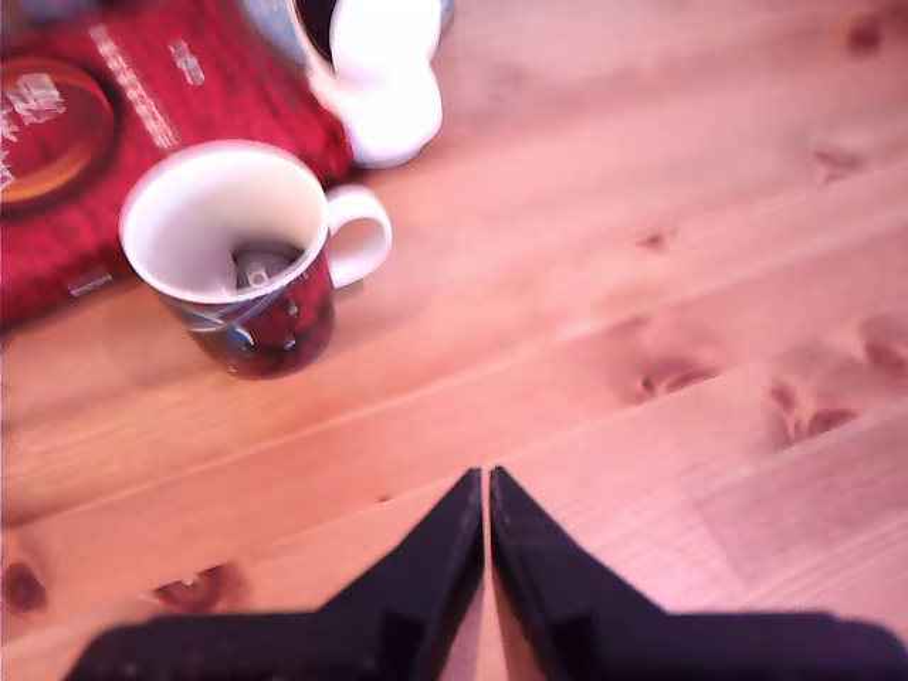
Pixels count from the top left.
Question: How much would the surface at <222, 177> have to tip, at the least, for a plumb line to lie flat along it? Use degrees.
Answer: 18

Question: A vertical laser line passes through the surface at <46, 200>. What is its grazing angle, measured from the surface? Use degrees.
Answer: 82

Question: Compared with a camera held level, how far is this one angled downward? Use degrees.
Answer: 61

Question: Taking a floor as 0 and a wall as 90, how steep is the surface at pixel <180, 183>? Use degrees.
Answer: 75

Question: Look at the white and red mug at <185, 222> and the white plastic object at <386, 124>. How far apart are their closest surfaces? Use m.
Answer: 0.052

